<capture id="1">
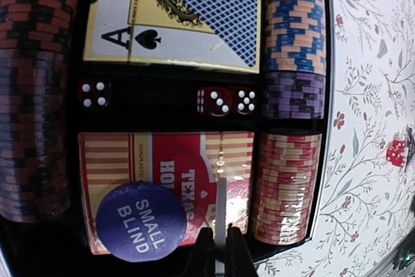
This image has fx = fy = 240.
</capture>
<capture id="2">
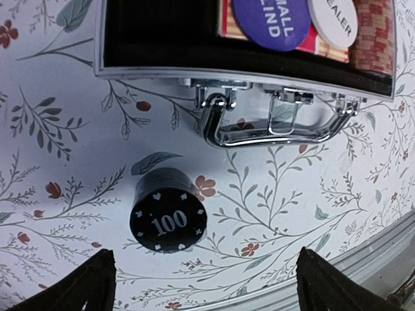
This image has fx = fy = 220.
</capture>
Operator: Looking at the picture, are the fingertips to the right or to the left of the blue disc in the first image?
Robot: Right
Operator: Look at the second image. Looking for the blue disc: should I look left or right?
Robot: Right
